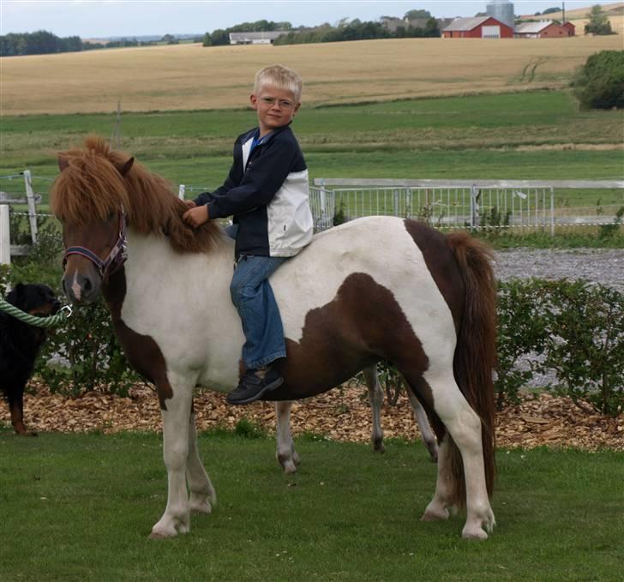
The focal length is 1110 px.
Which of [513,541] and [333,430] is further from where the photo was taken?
[333,430]

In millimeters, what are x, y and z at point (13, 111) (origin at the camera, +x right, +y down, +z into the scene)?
(-17872, -10770, 66125)

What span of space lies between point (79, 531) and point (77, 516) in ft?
1.19

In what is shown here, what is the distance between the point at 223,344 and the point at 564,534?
226 centimetres

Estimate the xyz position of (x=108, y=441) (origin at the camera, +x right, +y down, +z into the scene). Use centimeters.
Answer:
(-174, 128, 945)

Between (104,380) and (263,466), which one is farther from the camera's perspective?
(104,380)

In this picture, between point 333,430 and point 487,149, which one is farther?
point 487,149

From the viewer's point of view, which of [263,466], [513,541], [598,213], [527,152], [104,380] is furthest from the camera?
[527,152]

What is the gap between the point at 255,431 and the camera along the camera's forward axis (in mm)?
9586

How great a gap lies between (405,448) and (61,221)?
3773 millimetres

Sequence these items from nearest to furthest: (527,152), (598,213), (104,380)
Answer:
(104,380), (598,213), (527,152)

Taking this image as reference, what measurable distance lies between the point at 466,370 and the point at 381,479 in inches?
67.5

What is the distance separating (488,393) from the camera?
6.54 metres

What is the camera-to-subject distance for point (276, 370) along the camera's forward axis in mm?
6375

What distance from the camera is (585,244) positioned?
23078 millimetres

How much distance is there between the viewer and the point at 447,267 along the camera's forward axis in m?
6.37

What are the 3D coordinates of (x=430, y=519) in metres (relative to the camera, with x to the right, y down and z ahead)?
(0.73, 1.39, 6.76)

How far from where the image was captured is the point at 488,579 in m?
5.59

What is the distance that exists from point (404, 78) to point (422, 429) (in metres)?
71.6

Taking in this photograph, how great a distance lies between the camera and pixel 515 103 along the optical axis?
6544 centimetres

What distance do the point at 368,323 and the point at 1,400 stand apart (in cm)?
608

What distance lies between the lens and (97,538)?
6.51 metres

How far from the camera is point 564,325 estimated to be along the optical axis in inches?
363
